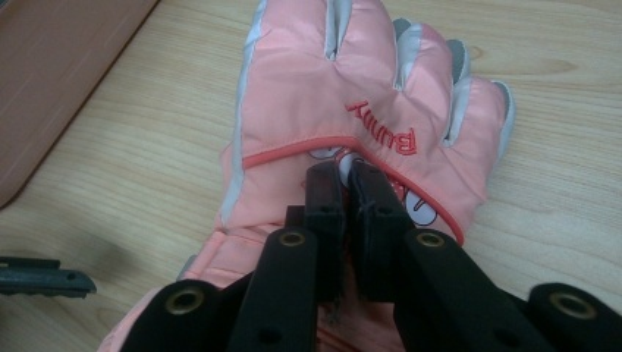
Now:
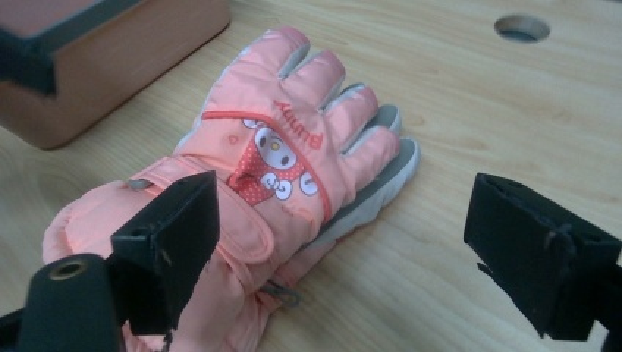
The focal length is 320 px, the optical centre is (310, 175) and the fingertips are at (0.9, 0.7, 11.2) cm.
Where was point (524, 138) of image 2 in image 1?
[618, 42]
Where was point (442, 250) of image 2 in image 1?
[572, 216]
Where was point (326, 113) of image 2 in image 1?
[405, 87]
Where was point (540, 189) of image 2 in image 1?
out of view
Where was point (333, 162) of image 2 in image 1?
[443, 160]
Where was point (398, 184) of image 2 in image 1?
[501, 148]
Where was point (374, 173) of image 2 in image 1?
[495, 151]
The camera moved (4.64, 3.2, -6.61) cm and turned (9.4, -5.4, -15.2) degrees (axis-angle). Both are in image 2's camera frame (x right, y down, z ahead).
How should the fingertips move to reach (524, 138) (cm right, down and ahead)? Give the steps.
Match in image 1: (618, 42)
Lens distortion: small
Corrected for the turn = (618, 42) rotated by (-9.4, 5.4, 15.2) degrees = (689, 182)
Disparity in x = 689 - 524 = 165 px
Pixels from centre = 689 - 310 = 379 px
Depth = (focal length × move right - pixels from centre × move ahead) / disparity = (320 × 4.64 - 379 × (-6.61)) / 165 = (1484.8 - (-2505.19)) / 165 = 3989.99 / 165 = 24.2 cm
Right of the camera = (x - centre x) × depth / focal length = (524 - 310) × 24.2 / 320 = 16.2 cm
Down from the camera = (y - centre y) × depth / focal length = (138 - 175) × 24.2 / 320 = -2.8 cm
Offset = (right, down, depth) - fingertips = (16.2, -2.8, 24.2) - (0.9, 0.7, 11.2) = (15.3, -3.5, 13.0) cm
Between the fingers? no
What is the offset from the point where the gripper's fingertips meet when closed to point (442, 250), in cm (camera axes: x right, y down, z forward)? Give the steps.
Match in image 1: (572, 216)
Lens distortion: small
Corrected for the turn = (572, 216) rotated by (-9.4, 5.4, 15.2) degrees = (613, 360)
Disparity in x = 613 - 442 = 171 px
Pixels from centre = 613 - 310 = 303 px
Depth = (focal length × move right - pixels from centre × move ahead) / disparity = (320 × 4.64 - 303 × (-6.61)) / 171 = (1484.8 - (-2002.83)) / 171 = 3487.63 / 171 = 20.4 cm
Right of the camera = (x - centre x) × depth / focal length = (442 - 310) × 20.4 / 320 = 8.4 cm
Down from the camera = (y - centre y) × depth / focal length = (250 - 175) × 20.4 / 320 = 4.8 cm
Offset = (right, down, depth) - fingertips = (8.4, 4.8, 20.4) - (0.9, 0.7, 11.2) = (7.5, 4.1, 9.2) cm
Between the fingers? no
